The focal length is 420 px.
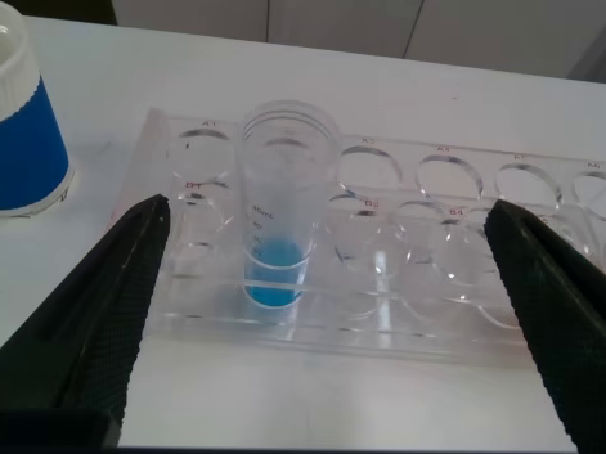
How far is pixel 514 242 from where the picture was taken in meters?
0.11

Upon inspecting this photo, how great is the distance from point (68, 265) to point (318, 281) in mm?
135

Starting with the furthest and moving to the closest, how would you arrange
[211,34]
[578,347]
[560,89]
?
[211,34]
[560,89]
[578,347]

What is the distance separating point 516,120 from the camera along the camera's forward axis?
1.052 ft

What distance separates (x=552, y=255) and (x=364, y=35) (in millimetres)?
1204

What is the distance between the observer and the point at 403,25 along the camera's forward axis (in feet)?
3.70

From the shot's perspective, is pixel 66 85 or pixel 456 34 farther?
pixel 456 34

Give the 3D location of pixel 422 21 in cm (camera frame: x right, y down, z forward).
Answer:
(31.7, -54.5, 110.6)

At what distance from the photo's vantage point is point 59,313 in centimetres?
7.6

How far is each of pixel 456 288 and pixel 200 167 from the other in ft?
0.41

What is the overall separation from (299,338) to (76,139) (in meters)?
0.19

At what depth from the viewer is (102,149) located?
263 mm

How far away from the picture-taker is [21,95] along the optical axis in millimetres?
181

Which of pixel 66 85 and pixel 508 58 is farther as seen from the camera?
pixel 508 58

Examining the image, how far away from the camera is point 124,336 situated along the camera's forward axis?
86mm

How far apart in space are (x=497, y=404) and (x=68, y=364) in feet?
0.66

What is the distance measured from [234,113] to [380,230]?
0.530 feet

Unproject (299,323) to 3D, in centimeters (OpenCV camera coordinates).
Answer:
(-0.2, 5.0, 21.4)

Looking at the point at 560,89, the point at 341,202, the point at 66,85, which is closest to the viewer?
the point at 341,202

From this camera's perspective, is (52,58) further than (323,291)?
Yes

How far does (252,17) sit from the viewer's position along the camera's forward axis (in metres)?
1.12

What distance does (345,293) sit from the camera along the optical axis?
0.22 metres

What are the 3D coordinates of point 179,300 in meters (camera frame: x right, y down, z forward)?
(-0.064, 0.038, 0.213)
